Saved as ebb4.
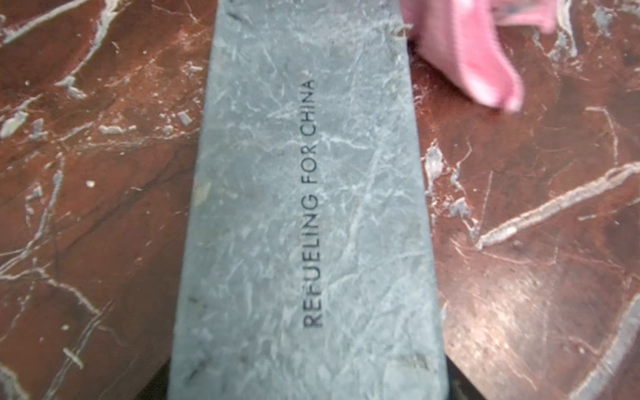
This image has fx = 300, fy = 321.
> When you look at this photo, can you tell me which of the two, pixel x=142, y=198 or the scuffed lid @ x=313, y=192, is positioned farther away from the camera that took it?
Pixel x=142, y=198
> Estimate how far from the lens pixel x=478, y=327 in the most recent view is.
4.2 inches
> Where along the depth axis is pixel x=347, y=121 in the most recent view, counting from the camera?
3.5 inches
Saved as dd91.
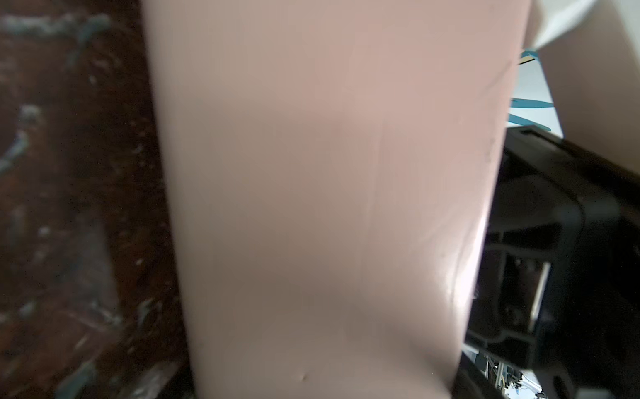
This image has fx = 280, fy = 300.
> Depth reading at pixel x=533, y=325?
3.6 inches
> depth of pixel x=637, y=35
2.3 inches
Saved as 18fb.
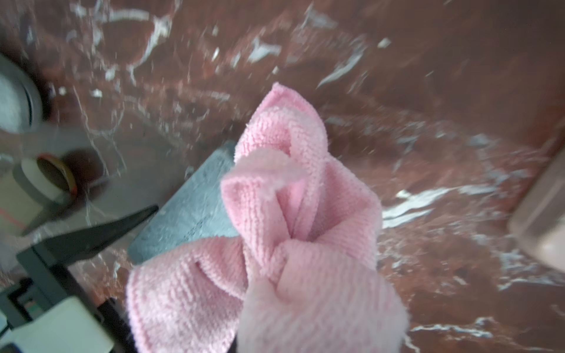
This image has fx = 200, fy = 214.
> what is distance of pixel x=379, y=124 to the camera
5.7 inches
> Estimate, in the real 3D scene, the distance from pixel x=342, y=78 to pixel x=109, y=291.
16.0 inches
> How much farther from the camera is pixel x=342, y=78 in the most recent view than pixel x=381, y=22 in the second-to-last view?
3.8 inches
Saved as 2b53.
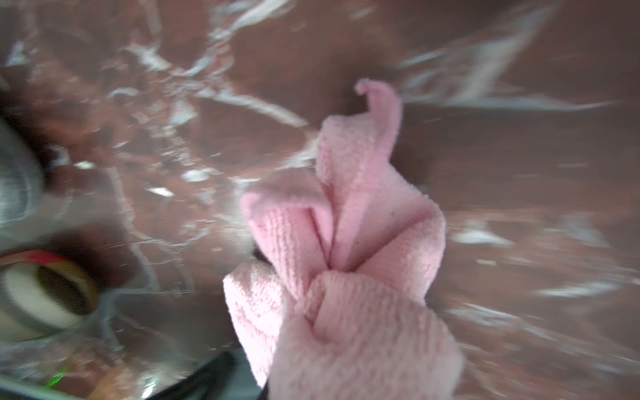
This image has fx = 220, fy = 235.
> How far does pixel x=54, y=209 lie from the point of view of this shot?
6.2 inches
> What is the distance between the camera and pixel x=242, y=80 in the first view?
3.6 inches
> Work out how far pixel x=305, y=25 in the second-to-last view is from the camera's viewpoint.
5.5 inches
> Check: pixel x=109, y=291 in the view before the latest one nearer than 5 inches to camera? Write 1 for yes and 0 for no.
0
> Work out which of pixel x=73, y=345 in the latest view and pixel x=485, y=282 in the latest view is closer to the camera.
Pixel x=485, y=282 in the latest view
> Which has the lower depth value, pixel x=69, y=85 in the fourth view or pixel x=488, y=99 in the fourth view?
Pixel x=488, y=99 in the fourth view
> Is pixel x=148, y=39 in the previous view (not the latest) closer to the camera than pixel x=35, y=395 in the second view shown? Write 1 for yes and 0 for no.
0
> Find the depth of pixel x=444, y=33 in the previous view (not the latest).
4.8 inches
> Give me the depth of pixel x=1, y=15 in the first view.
5.3 inches
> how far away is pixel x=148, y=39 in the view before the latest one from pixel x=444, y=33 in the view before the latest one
8.9 inches
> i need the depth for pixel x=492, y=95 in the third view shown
4.9 inches
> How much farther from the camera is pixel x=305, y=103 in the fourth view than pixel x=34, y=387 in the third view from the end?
1.6 inches
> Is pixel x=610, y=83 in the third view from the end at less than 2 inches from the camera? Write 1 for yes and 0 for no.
0
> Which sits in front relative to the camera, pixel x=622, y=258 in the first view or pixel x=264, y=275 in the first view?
Pixel x=264, y=275 in the first view
